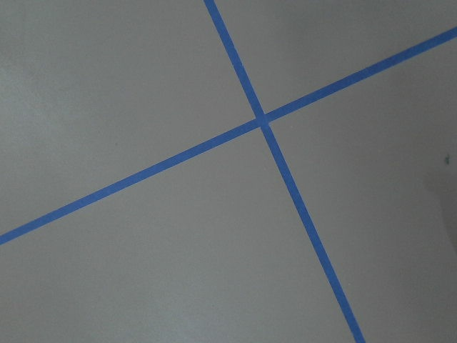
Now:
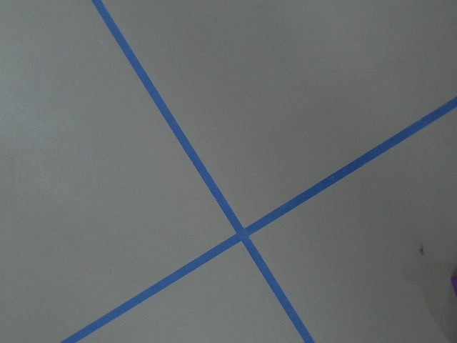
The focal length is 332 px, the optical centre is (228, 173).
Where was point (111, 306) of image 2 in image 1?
[113, 179]
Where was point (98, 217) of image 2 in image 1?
[111, 83]
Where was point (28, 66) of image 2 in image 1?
out of view
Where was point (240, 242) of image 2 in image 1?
[259, 128]
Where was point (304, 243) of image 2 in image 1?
[325, 137]
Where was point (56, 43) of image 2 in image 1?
out of view
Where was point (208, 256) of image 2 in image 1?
[222, 139]
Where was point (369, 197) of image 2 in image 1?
[402, 97]
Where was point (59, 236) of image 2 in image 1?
[67, 99]
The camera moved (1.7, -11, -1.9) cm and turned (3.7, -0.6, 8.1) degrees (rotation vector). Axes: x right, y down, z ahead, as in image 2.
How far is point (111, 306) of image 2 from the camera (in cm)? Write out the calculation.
In image 1: (113, 179)
Lens distortion: small
Without the rotation = (113, 179) rotated by (-3.7, 0.6, -8.1) degrees = (120, 216)
Parallax in y = 216 - 306 = -90 px
Pixels from centre = 216 - 173 = 43 px
Depth = (focal length * move down - pixels from centre * move ahead) / parallax = (332 * (-11) - 43 * (-1.9)) / (-90) = (-3652 - (-81.7)) / (-90) = -3570.3 / (-90) = 39.7 cm
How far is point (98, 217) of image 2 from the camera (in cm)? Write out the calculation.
In image 1: (111, 83)
Lens distortion: small
Without the rotation = (111, 83) rotated by (-3.7, 0.6, -8.1) degrees = (107, 123)
Parallax in y = 123 - 217 = -94 px
Pixels from centre = 123 - 173 = -50 px
Depth = (focal length * move down - pixels from centre * move ahead) / parallax = (332 * (-11) - (-50) * (-1.9)) / (-94) = (-3652 - 95) / (-94) = -3747 / (-94) = 39.9 cm
